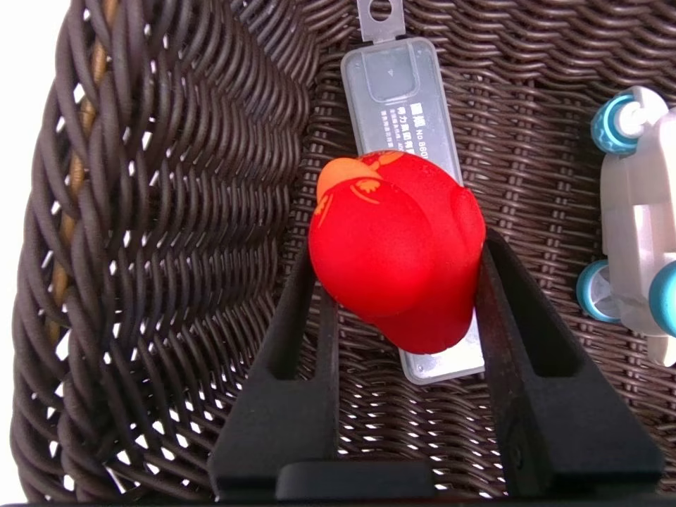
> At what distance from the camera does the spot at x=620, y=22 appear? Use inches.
5.7 in.
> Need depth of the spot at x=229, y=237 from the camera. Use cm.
15.5 cm.
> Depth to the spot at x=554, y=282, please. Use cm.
18.7 cm.
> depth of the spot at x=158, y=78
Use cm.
10.7 cm.
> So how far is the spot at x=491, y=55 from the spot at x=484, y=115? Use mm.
23 mm.
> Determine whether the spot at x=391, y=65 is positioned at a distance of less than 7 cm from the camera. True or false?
False.
